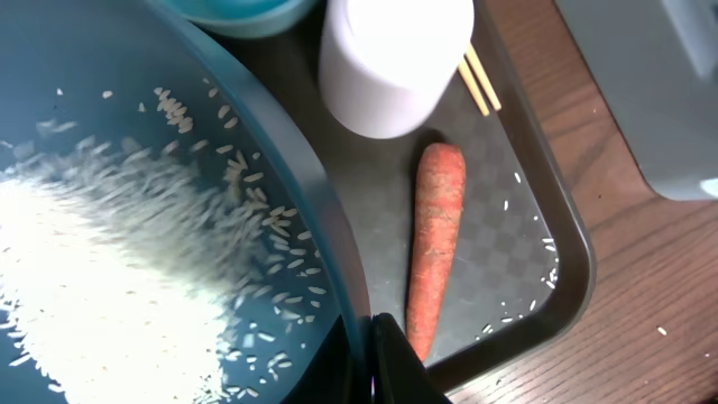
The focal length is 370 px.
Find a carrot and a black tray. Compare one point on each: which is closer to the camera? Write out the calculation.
Carrot: at (442, 166), depth ≈ 19.7 cm
Black tray: at (505, 259), depth ≈ 22.6 cm
Comparison: 19.7 < 22.6
Closer: carrot
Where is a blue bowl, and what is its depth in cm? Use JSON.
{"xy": [238, 18], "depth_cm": 18.1}
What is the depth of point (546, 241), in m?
0.23
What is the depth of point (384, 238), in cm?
22.2
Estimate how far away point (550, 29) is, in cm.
22.4
